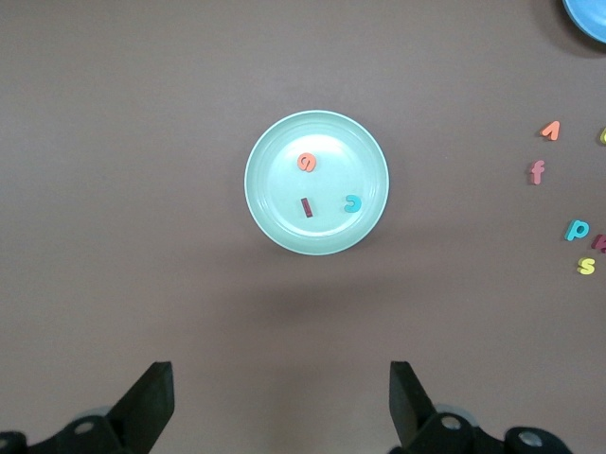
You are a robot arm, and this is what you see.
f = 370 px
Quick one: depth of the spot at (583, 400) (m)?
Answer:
0.579 m
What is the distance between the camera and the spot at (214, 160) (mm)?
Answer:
525 mm
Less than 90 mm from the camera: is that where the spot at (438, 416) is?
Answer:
no
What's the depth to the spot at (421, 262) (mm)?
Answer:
544 mm
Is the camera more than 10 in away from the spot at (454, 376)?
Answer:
yes
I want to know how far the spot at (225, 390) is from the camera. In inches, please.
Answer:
23.2 in
